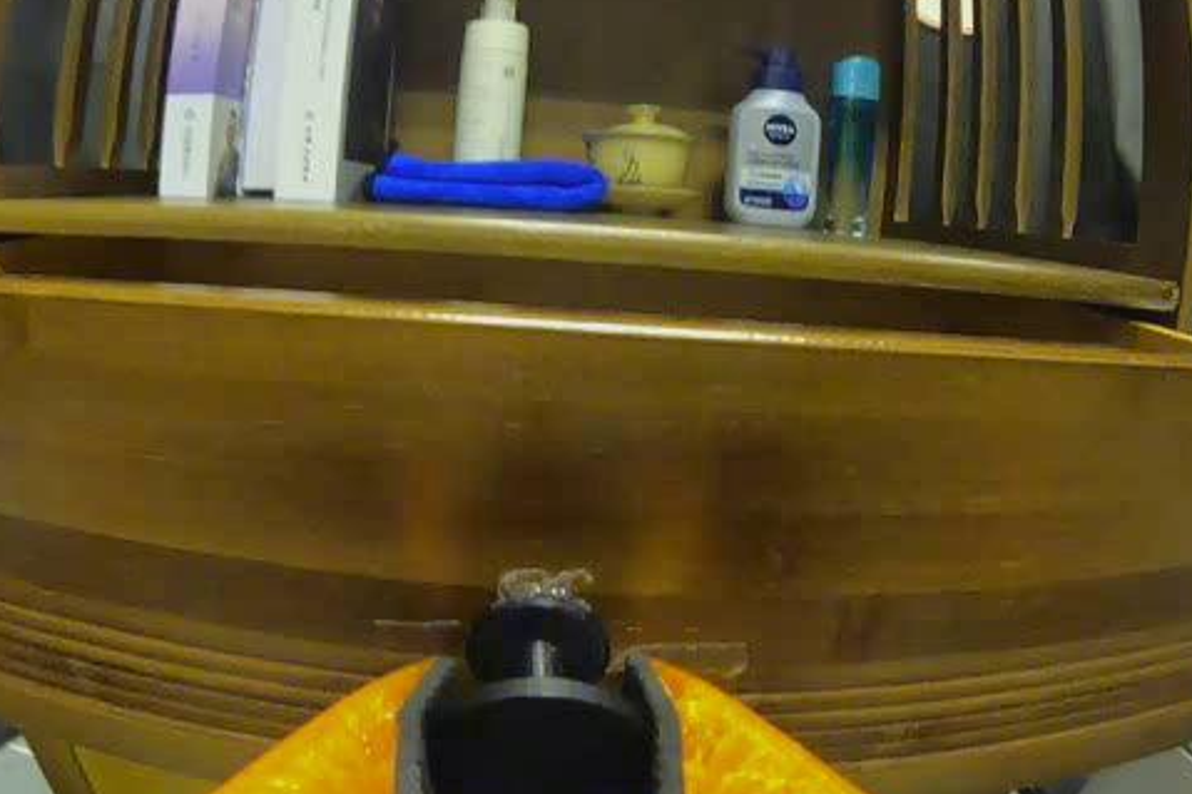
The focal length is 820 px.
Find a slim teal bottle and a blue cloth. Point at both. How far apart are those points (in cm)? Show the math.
Slim teal bottle: at (857, 80), depth ≈ 50.1 cm
Blue cloth: at (414, 180), depth ≈ 44.1 cm
Difference across the image ≈ 30.0 cm
Depth difference = 50.1 - 44.1 = 6.0 cm
Straight-line distance = sqrt(difference across the image^2 + depth difference^2) = sqrt(30.0^2 + 6.0^2) = 30.6 cm
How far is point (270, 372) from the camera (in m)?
0.137
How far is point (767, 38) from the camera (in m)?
0.583
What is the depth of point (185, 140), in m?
0.391
